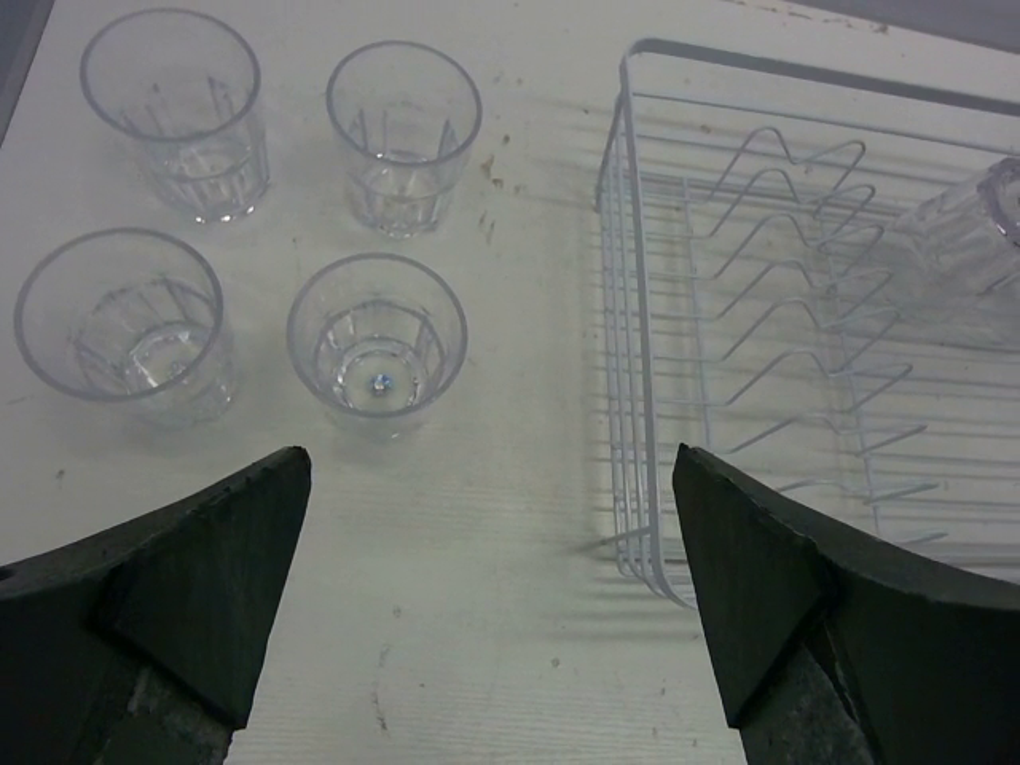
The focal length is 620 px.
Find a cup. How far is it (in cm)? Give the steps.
Position in the image: (171, 78)
Opposite edges: (135, 151), (256, 60)
Apparent size = sqrt((256 - 135)^2 + (151 - 60)^2) = 151 px
Actual size ≈ 7.9 cm
Distance = focal length * actual size / apparent size = 620 * 7.9 / 151 = 32.4 cm
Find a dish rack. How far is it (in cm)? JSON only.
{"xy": [759, 349], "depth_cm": 43.2}
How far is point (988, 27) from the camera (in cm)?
59.4
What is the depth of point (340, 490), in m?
0.35
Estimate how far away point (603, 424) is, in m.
0.39
